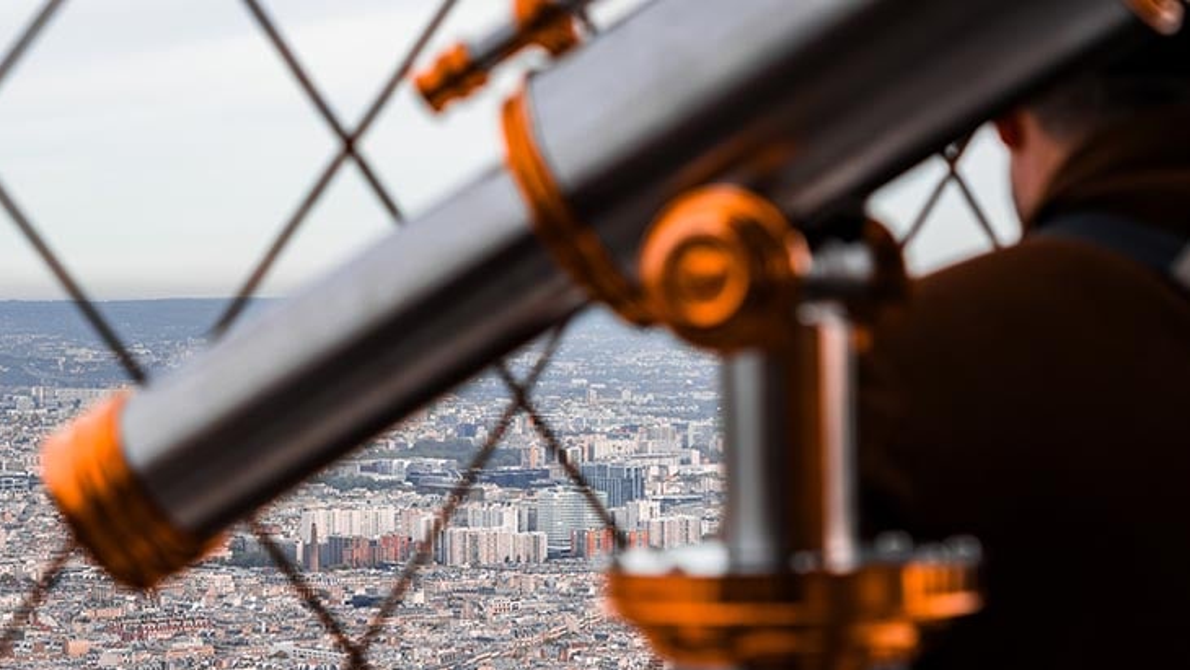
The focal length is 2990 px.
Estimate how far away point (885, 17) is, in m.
1.494
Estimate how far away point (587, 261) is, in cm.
157.9
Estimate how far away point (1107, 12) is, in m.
1.504
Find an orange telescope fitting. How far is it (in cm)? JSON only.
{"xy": [113, 501], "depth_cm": 174.7}
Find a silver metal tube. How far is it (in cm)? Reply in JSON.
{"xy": [753, 462], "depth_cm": 145.3}
